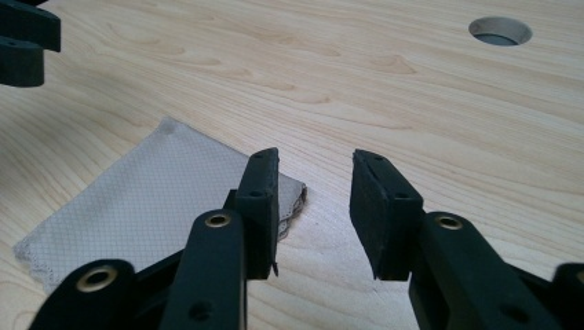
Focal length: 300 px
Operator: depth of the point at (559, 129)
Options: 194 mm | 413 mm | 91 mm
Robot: 194 mm
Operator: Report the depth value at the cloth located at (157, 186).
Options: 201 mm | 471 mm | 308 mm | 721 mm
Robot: 201 mm
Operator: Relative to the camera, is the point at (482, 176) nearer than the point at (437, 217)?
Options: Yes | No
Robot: No
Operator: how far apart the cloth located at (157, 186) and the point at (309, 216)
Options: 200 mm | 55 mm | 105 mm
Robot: 105 mm
